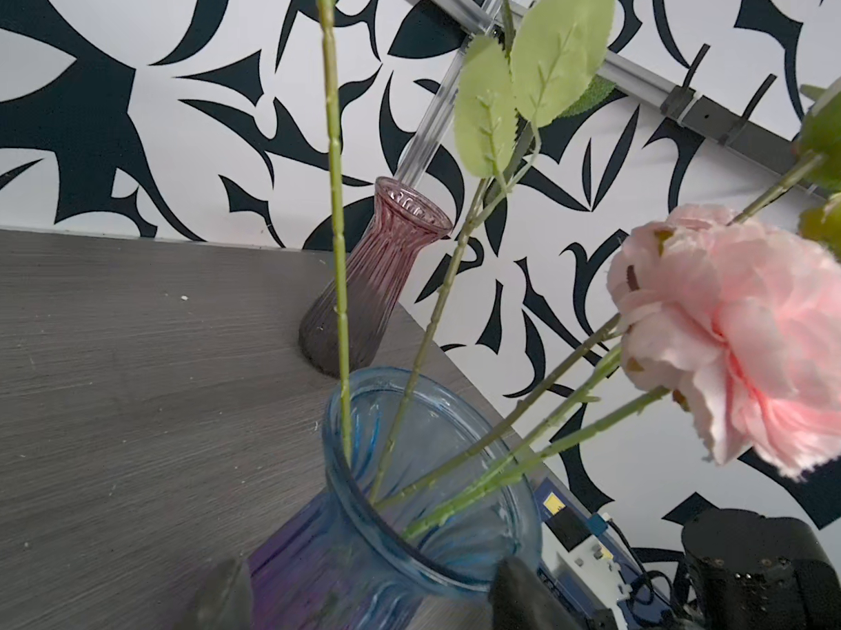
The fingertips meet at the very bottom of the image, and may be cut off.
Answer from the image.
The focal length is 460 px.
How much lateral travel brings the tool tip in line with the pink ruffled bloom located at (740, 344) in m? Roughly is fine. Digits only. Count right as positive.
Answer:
0.11
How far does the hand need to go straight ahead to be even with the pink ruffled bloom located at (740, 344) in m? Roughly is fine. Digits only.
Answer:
0.05
